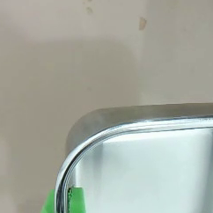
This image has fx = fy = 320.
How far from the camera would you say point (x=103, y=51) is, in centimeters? Approx. 31.0 centimeters.
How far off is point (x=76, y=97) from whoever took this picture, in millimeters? Approx. 315 millimeters.
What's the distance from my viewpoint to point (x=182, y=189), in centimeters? Approx. 20.7 centimeters.
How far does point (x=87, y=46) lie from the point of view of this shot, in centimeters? Approx. 30.5 centimeters.
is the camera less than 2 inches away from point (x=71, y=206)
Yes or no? No.
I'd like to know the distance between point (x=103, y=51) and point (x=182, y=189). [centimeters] Approx. 16.0 centimeters.
